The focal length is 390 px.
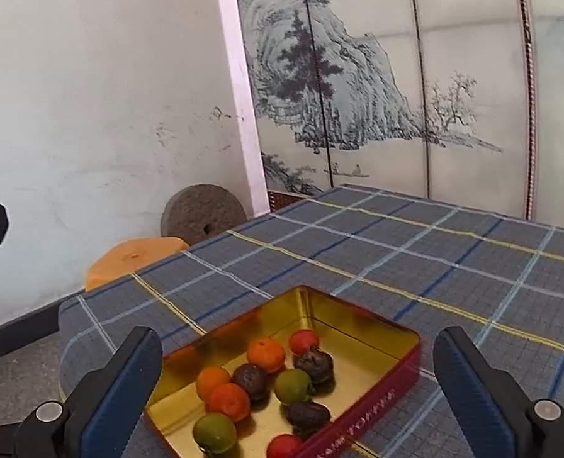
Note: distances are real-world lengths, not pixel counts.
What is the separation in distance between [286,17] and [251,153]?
775 mm

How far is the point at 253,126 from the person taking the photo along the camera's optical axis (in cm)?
201.2

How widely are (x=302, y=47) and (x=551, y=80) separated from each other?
1.093m

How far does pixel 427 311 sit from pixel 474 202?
0.818 metres

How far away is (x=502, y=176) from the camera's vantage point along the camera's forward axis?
97.3 centimetres

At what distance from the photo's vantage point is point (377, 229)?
0.695m

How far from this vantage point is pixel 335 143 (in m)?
1.631

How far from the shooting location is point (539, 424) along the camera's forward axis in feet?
0.202

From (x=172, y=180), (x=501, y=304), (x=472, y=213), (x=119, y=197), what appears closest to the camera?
(x=501, y=304)

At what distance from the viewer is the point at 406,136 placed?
1.347 m

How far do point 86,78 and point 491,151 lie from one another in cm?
163.0

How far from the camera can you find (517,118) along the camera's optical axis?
85.8 cm

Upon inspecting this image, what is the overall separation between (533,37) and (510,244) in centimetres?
57.3

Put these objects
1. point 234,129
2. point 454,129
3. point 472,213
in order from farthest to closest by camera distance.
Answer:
point 234,129
point 454,129
point 472,213

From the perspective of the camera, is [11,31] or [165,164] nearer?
[11,31]

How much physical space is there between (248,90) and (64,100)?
0.936 metres

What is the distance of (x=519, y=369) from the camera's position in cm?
31.8

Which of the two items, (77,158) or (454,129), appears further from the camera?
(77,158)

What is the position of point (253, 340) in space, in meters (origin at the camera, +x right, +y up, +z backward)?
(-0.033, -0.127, -0.431)

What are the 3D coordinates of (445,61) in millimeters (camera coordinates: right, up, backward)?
(515, 529, -1066)

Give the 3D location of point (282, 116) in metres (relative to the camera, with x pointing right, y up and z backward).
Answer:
(0.002, 0.541, -1.819)

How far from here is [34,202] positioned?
1468 millimetres

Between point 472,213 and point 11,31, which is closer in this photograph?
point 472,213
